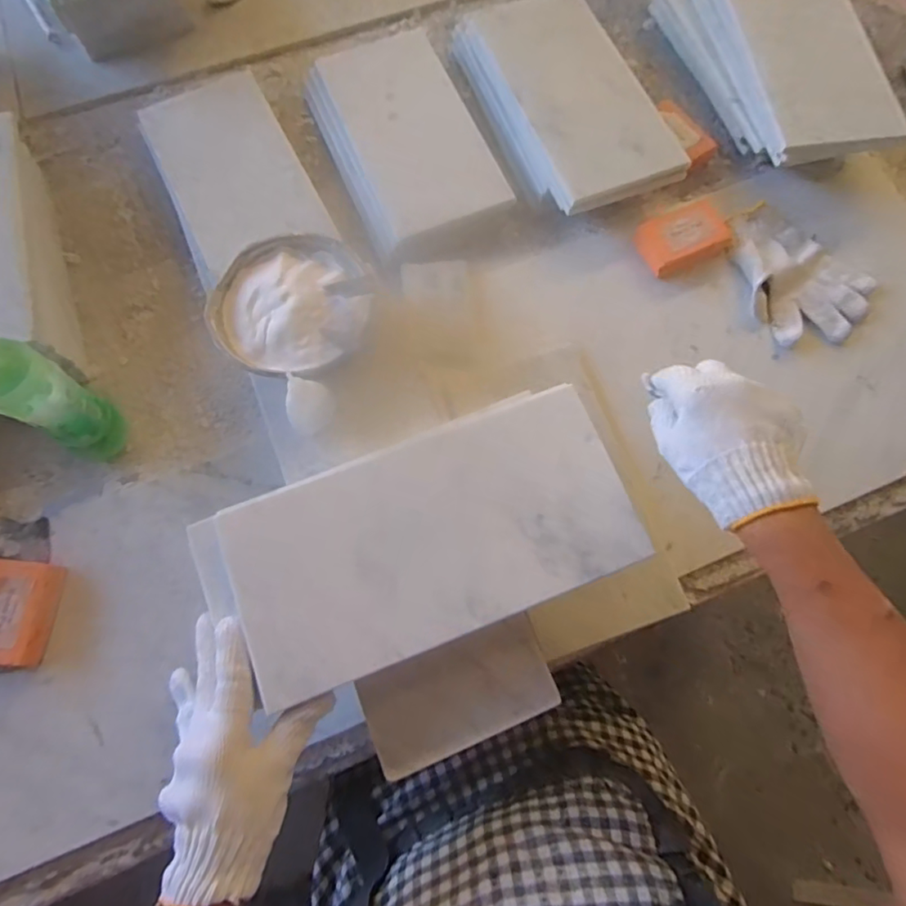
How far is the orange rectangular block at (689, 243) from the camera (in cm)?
66.3
